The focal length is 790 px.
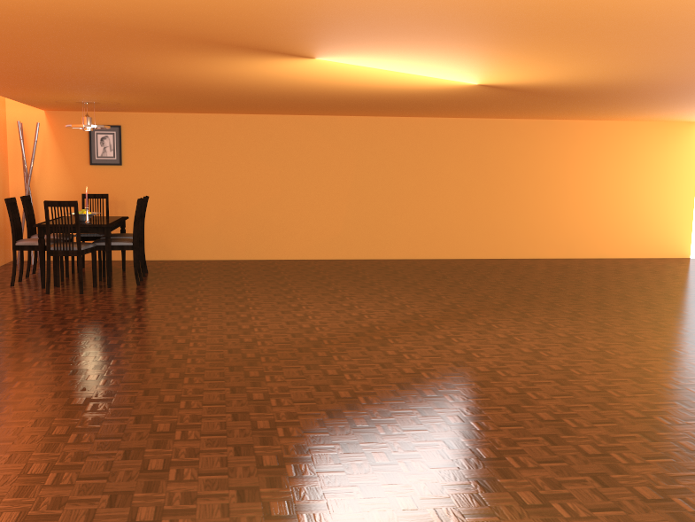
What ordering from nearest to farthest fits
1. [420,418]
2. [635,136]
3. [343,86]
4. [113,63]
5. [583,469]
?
[583,469] → [420,418] → [113,63] → [343,86] → [635,136]

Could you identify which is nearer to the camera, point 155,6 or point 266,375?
point 155,6

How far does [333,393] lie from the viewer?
383 cm

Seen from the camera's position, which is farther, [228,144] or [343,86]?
[228,144]

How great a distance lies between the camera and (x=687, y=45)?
406 cm

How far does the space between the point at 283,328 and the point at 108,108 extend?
4304 mm

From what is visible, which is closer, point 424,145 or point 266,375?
point 266,375

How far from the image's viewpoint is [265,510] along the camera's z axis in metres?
2.48

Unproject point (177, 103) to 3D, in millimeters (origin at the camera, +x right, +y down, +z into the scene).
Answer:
(-1674, -1550, 7692)

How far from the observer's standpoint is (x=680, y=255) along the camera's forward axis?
33.8 ft

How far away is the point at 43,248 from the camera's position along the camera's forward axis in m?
6.88

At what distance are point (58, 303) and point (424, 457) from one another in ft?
13.6

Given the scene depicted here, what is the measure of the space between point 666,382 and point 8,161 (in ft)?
24.4

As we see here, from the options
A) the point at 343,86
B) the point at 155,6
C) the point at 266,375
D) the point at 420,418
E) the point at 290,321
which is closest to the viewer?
the point at 155,6

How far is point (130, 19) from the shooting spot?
3.38m

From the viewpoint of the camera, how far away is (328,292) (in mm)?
7005

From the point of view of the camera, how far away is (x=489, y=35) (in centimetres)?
375

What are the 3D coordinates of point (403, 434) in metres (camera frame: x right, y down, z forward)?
(0.23, 0.72, 3.24)

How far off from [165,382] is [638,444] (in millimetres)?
2232

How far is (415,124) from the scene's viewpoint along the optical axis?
9.53 meters

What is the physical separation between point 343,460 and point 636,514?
102 cm

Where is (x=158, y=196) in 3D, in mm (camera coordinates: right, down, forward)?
(-2221, -757, 9125)

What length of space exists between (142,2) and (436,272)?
5827 millimetres
